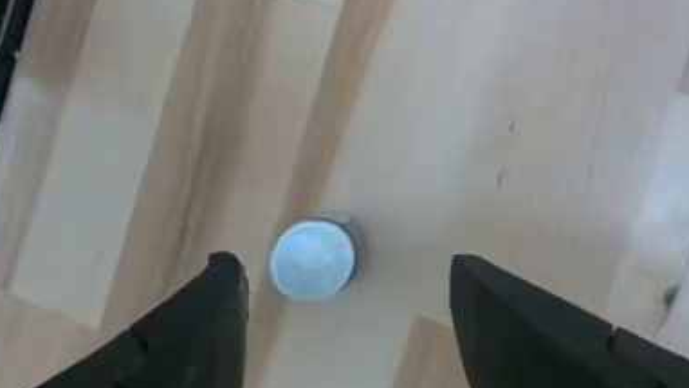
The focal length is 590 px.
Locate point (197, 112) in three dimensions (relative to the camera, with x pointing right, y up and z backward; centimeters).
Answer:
(-4.3, 2.4, -16.9)

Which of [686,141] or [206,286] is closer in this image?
[206,286]

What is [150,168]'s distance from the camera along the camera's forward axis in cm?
17.1

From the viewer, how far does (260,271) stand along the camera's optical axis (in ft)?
0.544

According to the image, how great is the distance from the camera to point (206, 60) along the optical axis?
0.168m

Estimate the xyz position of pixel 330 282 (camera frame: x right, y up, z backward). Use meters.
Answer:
(-0.003, -0.019, -0.128)

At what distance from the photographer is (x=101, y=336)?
6.80 inches

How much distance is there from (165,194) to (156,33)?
0.048 metres

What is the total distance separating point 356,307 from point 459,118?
0.190 ft

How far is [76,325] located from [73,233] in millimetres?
28

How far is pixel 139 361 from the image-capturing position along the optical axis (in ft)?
0.215

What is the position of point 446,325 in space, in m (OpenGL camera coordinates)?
(0.026, -0.035, -0.158)

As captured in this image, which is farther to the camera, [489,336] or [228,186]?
[228,186]

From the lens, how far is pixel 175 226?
0.169 metres

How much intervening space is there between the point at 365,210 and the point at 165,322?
0.298ft

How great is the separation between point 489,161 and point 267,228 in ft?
0.206

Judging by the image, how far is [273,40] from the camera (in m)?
0.166

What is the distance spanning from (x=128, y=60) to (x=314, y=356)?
0.103 meters

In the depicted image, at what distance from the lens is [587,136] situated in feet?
0.504

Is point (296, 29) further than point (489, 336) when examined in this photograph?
Yes

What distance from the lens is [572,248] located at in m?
0.154

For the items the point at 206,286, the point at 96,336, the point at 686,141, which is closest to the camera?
the point at 206,286

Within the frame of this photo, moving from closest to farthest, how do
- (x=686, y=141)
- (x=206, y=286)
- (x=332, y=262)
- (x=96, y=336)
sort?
(x=206, y=286)
(x=332, y=262)
(x=686, y=141)
(x=96, y=336)
